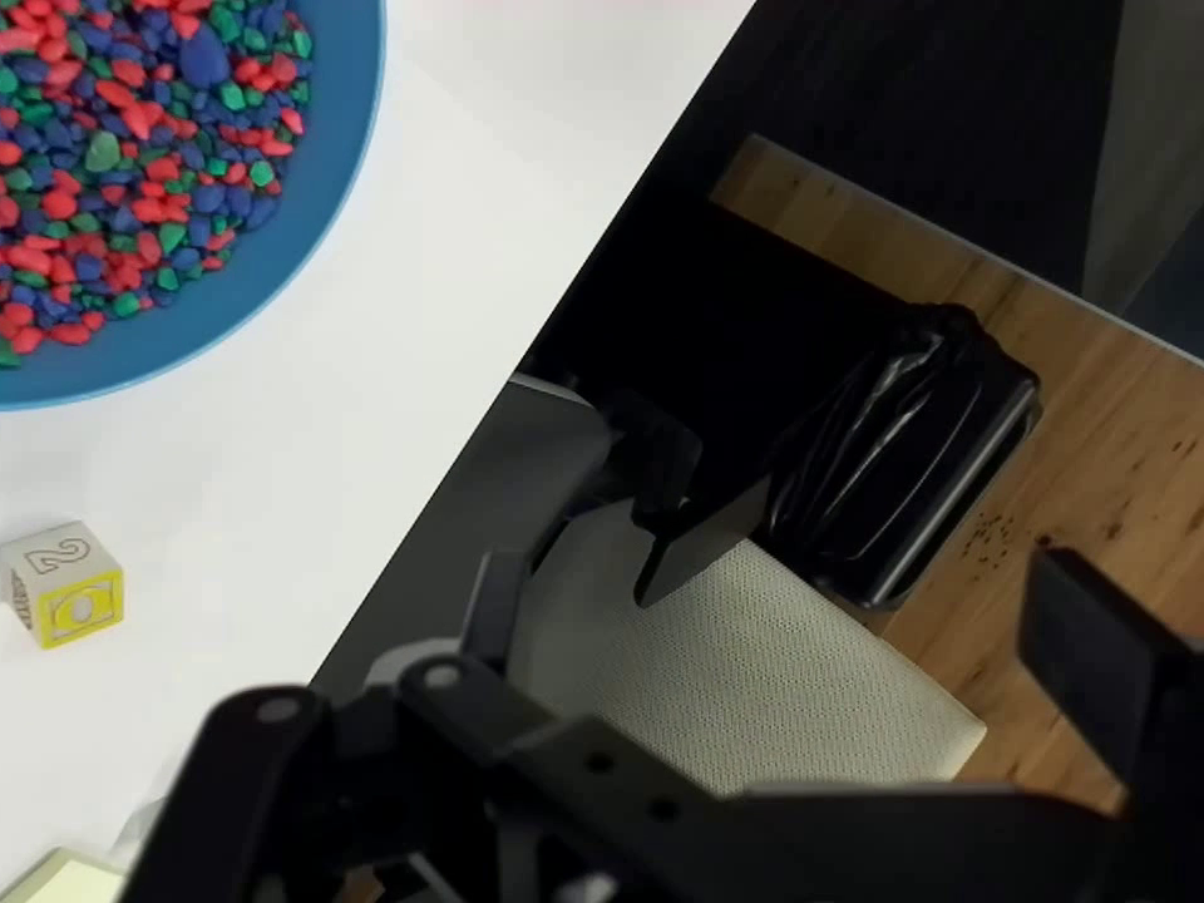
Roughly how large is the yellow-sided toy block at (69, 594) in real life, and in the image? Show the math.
Actual size ≈ 4.3 cm
Opposite edges: (49, 531), (82, 636)
Apparent size = √((82 - 49)² + (636 - 531)²) = 110 px
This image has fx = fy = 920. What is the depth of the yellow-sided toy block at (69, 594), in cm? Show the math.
Depth = focal length × actual size / apparent size = 920 × 4.3 / 110 = 36.0 cm
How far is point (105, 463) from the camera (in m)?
0.35
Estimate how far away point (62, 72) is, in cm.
24.5
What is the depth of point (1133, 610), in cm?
13.3
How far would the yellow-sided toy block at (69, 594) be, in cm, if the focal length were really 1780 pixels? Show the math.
Depth = focal length × actual size / apparent size = 1780 × 4.3 / 110 = 69.6 cm
